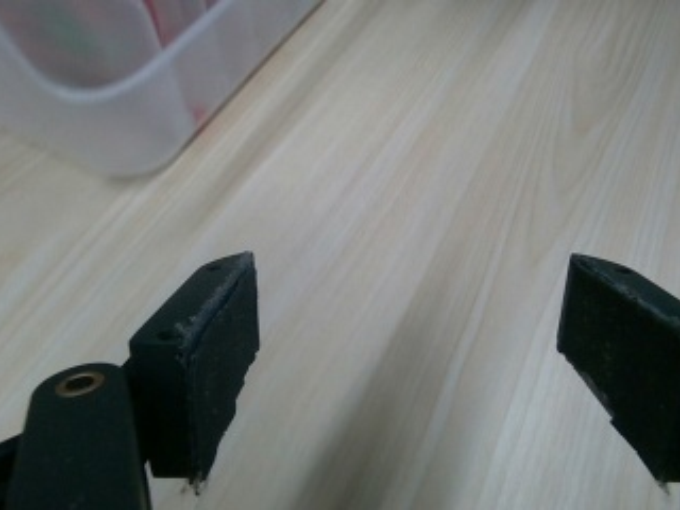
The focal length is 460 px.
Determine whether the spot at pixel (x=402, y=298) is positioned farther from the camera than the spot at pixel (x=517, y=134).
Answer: no
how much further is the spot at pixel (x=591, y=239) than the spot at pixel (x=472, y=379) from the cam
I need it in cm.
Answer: 3.1 centimeters
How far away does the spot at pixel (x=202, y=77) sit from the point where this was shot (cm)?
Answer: 18.0 centimeters
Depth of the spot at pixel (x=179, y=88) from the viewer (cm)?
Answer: 16.8 centimeters
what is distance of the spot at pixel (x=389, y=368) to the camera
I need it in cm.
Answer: 15.7 centimeters
